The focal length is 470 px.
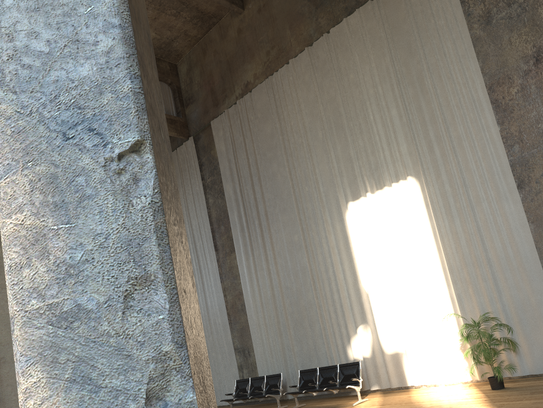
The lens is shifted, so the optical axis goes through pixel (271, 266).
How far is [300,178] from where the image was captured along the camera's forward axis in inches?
475

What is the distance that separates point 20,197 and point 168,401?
496 mm

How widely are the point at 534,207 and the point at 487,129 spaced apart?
1.73 meters

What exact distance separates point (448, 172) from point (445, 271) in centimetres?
201

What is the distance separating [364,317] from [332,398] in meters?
2.19

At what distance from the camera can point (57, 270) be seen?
90 centimetres

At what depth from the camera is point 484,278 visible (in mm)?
8955

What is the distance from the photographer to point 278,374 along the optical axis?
11779 mm

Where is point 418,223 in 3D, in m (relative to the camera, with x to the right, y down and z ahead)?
(3.13, -0.93, 9.91)

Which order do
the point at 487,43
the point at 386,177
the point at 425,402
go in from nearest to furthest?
the point at 425,402, the point at 487,43, the point at 386,177

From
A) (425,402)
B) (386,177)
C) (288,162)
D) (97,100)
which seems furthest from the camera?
(288,162)

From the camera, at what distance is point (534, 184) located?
8.50 metres

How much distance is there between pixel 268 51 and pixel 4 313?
11.3 metres

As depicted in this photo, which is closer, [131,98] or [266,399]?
[131,98]

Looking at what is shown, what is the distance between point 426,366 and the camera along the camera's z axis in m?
9.83

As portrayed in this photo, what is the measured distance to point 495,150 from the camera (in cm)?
883

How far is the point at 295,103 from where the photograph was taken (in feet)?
40.0

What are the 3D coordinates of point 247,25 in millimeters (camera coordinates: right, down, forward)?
(-688, -7029, 13595)

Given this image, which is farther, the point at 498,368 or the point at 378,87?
the point at 378,87

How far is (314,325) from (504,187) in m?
5.43

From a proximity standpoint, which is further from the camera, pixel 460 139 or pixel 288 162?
pixel 288 162

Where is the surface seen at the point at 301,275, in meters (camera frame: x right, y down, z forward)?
(0.78, 0.22, 12.13)

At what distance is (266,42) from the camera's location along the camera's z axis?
13.1 metres
